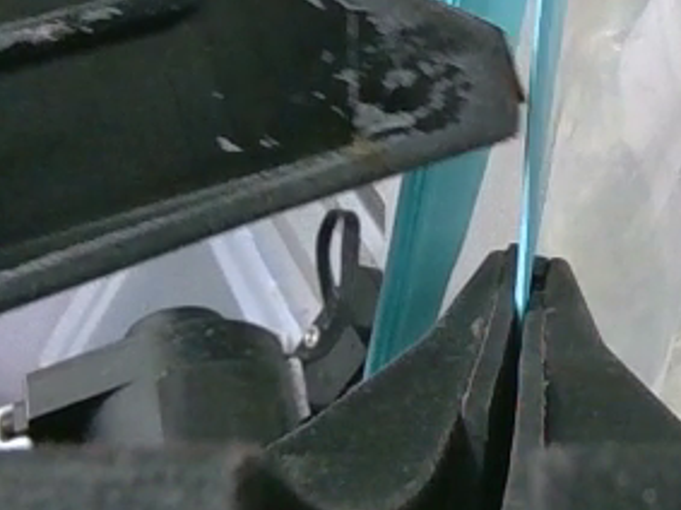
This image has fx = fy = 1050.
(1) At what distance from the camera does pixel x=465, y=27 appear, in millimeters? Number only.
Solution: 115
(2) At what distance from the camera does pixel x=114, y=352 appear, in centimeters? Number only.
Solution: 32.6
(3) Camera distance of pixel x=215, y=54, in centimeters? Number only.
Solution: 11.4
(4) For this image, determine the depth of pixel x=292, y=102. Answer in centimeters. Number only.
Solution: 11.5
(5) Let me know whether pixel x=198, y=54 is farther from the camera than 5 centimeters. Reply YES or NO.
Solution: YES.
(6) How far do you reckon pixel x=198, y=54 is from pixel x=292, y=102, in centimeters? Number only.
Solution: 1.1
